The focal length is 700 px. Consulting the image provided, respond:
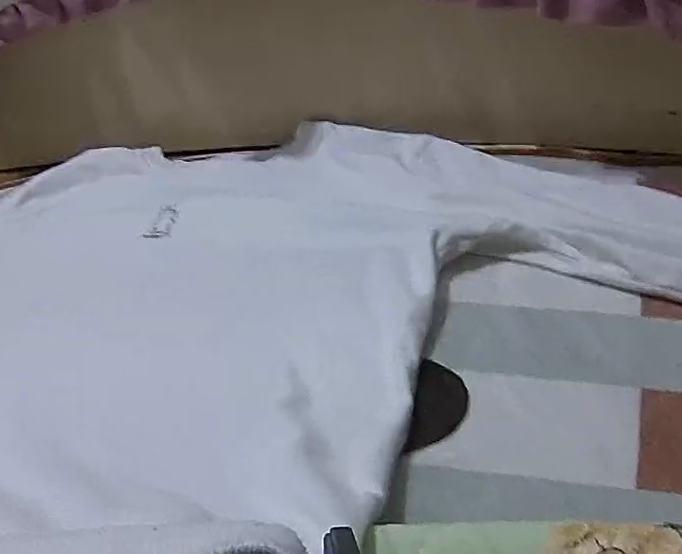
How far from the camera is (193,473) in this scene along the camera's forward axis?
0.30 meters

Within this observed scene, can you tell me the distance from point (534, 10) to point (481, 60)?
0.06 meters

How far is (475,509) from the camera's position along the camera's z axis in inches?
10.66

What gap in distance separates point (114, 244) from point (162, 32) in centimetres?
25.1

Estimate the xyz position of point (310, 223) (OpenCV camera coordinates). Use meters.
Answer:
(-0.021, -0.038, 0.486)

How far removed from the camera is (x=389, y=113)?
61.3cm

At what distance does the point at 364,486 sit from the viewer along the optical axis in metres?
0.28

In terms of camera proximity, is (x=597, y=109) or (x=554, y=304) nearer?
(x=554, y=304)

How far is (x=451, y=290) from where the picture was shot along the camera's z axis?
410 mm

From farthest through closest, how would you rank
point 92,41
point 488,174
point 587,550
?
point 92,41
point 488,174
point 587,550

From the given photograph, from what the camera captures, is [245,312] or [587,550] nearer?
[587,550]

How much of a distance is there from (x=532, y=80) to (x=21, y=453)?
0.47 metres

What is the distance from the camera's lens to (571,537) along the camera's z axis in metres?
0.19

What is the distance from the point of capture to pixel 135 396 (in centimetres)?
35.5

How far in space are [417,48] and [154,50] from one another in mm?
265

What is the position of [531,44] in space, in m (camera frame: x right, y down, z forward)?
(0.154, -0.192, 0.537)

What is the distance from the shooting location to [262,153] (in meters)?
0.65

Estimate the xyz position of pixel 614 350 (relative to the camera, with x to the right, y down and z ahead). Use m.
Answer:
(0.141, 0.035, 0.341)

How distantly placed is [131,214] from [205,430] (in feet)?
0.97

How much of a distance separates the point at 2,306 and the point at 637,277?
1.422 ft

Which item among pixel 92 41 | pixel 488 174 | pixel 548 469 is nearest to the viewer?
pixel 548 469

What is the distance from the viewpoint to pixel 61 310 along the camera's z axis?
455 millimetres

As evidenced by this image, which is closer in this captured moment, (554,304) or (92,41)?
(554,304)
